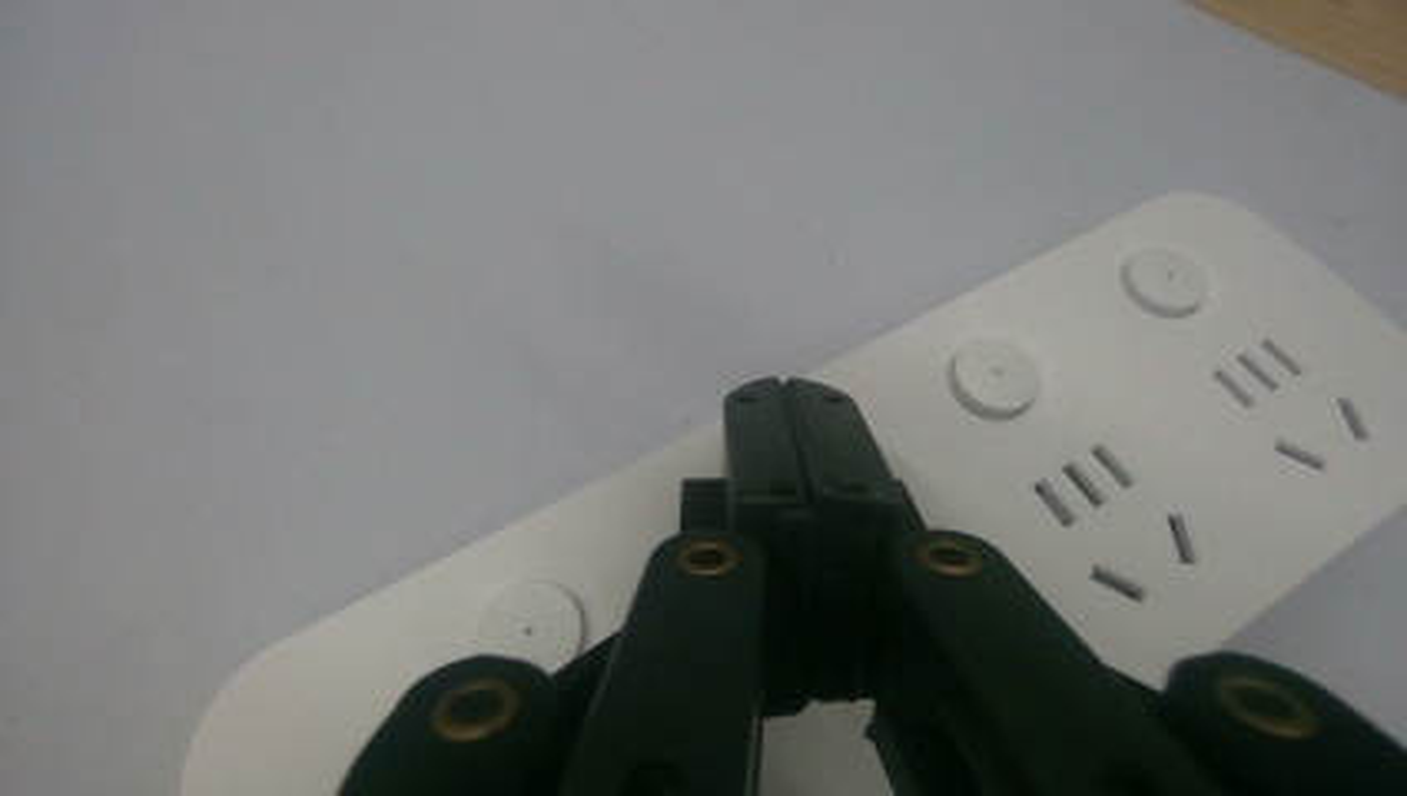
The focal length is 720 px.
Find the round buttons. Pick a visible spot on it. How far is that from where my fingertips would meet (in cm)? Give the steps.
Where the fingertips would meet: at (759, 439), depth ≈ 11.2 cm
Round buttons: at (993, 379), depth ≈ 12.0 cm
Ahead = object depth − fingertip depth = 12.0 − 11.2 = 0.8 cm
Right of the fingertips ≈ 4.0 cm
Down from the fingertips ≈ -0.9 cm
Straight-line distance = √(ahead² + right² + down²) = √(0.8² + 4.0² + (-0.9)²) = 4.2 cm
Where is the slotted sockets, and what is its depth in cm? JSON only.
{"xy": [1110, 512], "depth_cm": 11.1}
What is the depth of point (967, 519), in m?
0.109
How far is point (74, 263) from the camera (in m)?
0.165
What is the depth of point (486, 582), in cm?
10.3
